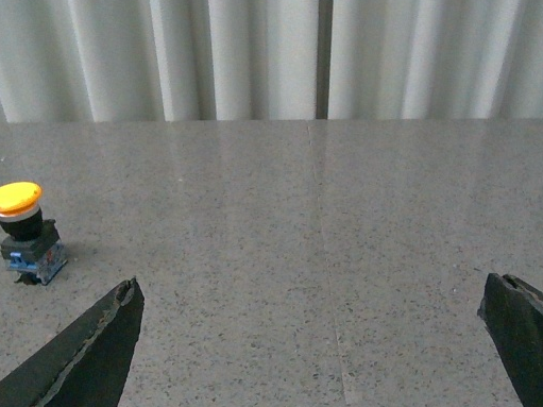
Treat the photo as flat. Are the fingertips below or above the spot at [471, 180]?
The fingertips appear below the spot at [471, 180] in the photo.

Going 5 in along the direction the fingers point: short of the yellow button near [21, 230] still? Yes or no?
Yes.

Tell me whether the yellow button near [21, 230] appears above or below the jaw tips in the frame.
In the frame, the yellow button near [21, 230] is above the jaw tips.

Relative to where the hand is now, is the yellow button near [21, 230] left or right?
Left for the yellow button near [21, 230].

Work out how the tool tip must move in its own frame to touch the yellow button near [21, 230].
Move the gripper 7.6 in left, 4.4 in down and 7.3 in forward.

